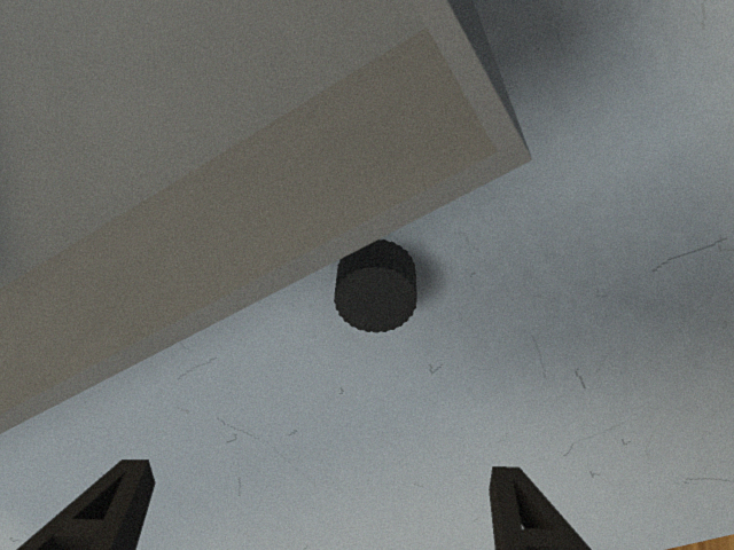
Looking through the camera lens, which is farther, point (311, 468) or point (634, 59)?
point (311, 468)

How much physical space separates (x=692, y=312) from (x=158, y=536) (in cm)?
20.8

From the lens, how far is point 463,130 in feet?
0.329

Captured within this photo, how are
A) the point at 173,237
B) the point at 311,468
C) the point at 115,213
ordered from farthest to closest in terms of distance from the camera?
the point at 311,468
the point at 115,213
the point at 173,237

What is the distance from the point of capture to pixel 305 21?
0.496 ft

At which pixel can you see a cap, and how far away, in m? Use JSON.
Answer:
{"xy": [376, 287], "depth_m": 0.179}

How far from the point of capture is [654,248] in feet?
0.607

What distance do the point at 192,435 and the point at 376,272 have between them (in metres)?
0.101

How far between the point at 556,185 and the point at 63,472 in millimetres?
196

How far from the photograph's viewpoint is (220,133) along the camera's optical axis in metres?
0.167

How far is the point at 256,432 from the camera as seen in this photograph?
0.761 ft

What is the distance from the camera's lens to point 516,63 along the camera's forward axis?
0.158 metres

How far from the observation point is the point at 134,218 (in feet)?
0.559

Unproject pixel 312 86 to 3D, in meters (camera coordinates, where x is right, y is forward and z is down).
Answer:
(-0.013, 0.160, -0.044)

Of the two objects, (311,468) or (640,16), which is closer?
(640,16)

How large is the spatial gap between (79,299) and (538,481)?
0.554 ft

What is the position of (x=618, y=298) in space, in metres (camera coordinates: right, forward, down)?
(0.072, 0.195, 0.007)

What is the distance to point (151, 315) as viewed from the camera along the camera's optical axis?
0.115 metres
